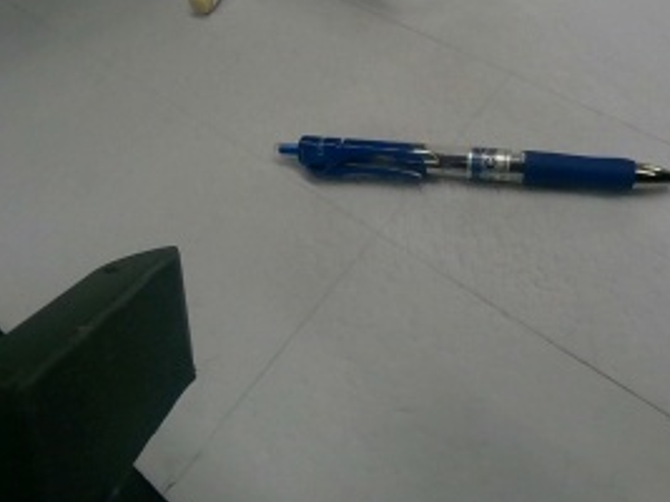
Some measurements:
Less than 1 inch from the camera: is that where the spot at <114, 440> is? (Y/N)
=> N
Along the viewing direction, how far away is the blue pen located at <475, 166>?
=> 7.8 inches
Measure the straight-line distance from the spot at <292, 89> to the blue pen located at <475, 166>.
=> 3.7 inches
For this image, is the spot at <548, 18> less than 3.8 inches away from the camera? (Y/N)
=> N
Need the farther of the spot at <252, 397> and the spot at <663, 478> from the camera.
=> the spot at <252, 397>
